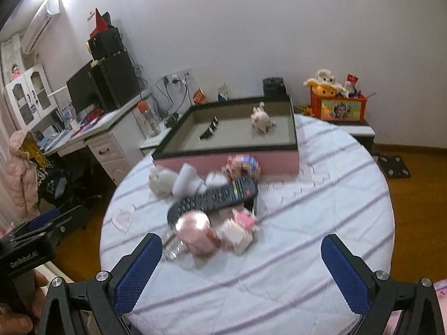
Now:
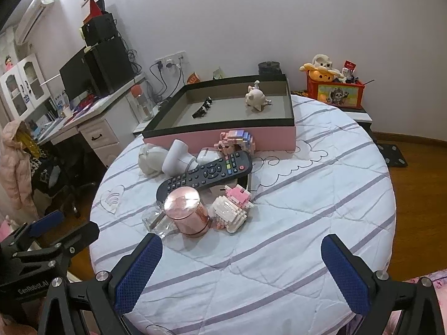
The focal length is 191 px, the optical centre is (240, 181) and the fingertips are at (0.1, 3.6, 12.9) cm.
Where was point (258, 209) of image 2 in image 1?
[263, 231]
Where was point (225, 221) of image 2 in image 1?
[233, 243]
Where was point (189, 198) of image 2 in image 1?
[199, 221]
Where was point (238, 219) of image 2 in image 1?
[245, 241]
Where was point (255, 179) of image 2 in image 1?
[261, 203]
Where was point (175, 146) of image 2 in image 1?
[184, 170]
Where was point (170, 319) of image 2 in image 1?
[181, 331]
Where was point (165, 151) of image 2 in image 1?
[175, 175]
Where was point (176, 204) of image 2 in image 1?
[187, 226]
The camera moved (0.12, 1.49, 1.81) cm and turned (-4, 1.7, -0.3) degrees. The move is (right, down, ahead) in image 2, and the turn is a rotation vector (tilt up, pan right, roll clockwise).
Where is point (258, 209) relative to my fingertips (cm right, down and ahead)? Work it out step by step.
Match in image 1: (263, 231)
Lens distortion: small
With the camera's turn undone = (263, 231) rotated by (4, -1.7, 0.3) degrees = (257, 217)
Parallax in y = 217 - 209 = 8 px, too small to triangulate
Depth by eye ≈ 24.2 cm
Right of the camera = (x - centre x) · depth / focal length = (258 - 240) · 24.2 / 191 = 2.3 cm
Down from the camera = (y - centre y) · depth / focal length = (209 - 181) · 24.2 / 191 = 3.5 cm
From the fingertips = (right, down, depth) - fingertips = (2.3, 3.5, 24.2) - (0.1, 3.6, 12.9) = (2.2, -0.1, 11.3) cm
Between the fingers? no
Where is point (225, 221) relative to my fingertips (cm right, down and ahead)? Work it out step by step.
Match in image 1: (233, 243)
Lens distortion: small
With the camera's turn undone = (233, 243) rotated by (4, -1.7, 0.3) degrees = (227, 229)
Parallax in y = 229 - 221 = 8 px, too small to triangulate
Depth by eye ≈ 22.1 cm
Right of the camera = (x - centre x) · depth / focal length = (225 - 240) · 22.1 / 191 = -1.7 cm
Down from the camera = (y - centre y) · depth / focal length = (221 - 181) · 22.1 / 191 = 4.6 cm
From the fingertips = (right, down, depth) - fingertips = (-1.7, 4.6, 22.1) - (0.1, 3.6, 12.9) = (-1.8, 1.0, 9.2) cm
Between the fingers? no
